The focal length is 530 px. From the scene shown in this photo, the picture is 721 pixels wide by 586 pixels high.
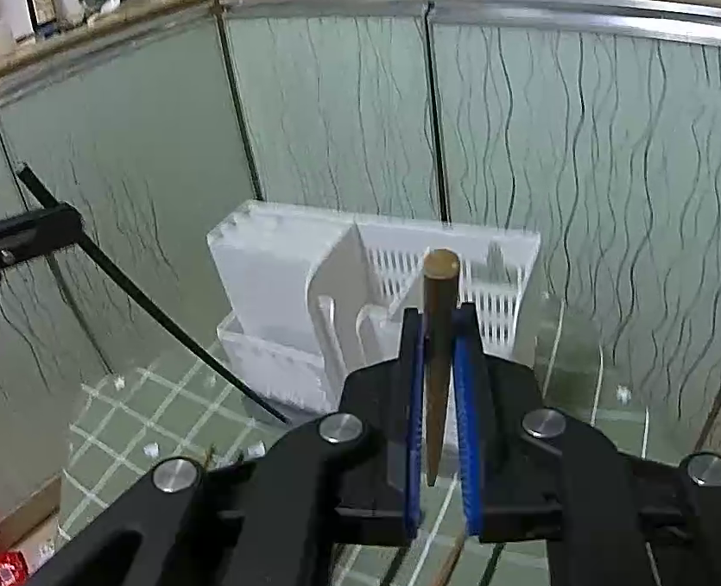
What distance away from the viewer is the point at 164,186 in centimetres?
89.8

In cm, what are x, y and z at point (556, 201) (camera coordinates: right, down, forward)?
(24.3, -11.0, 62.1)

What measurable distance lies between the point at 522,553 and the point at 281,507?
1.127 ft

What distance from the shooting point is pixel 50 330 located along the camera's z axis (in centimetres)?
80.5

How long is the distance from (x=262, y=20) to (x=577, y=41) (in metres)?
0.527

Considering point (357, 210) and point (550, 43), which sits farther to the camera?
point (357, 210)

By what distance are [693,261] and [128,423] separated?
0.646m

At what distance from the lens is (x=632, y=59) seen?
45.3cm

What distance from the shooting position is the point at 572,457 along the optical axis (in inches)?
2.93

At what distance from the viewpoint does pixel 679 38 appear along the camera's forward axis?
1.323ft

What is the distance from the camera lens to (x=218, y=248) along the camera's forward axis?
395 millimetres

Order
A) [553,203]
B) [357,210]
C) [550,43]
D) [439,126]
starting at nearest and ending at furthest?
[550,43]
[553,203]
[439,126]
[357,210]

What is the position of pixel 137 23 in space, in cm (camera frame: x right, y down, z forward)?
(-38.2, -41.8, 73.6)

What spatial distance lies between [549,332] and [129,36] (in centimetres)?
76.1

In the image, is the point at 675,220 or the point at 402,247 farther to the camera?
the point at 675,220

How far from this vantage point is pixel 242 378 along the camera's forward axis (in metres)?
0.456

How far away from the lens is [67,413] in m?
0.873

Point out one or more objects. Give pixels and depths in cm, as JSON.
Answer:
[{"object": "green checked tablecloth", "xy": [126, 423], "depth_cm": 49.6}, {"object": "white slotted plastic utensil rack", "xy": [300, 285], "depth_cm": 37.1}, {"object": "brown wooden chopstick", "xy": [438, 337], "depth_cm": 11.7}]
